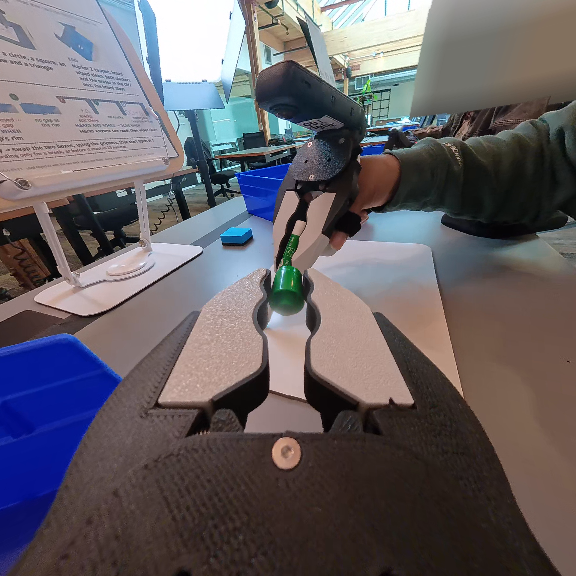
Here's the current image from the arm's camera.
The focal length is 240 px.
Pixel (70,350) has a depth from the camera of 5 inches.
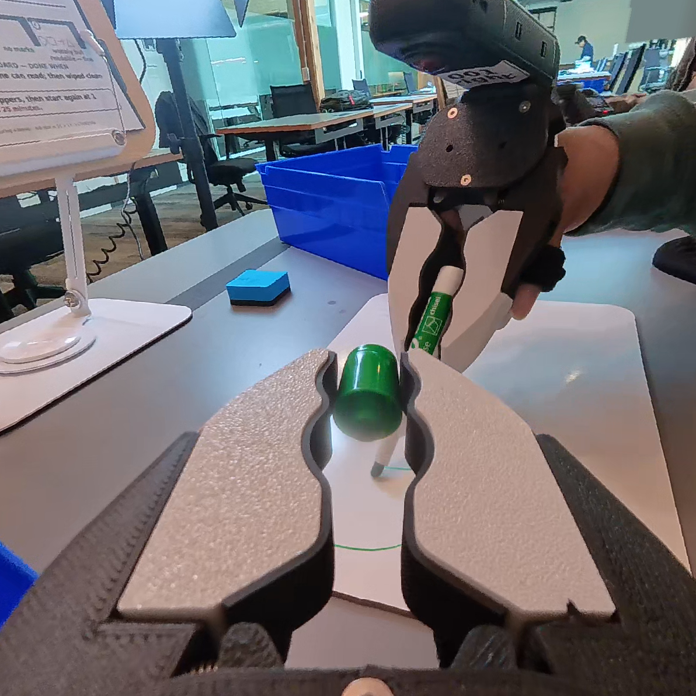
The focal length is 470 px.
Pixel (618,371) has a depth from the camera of 12 inches.
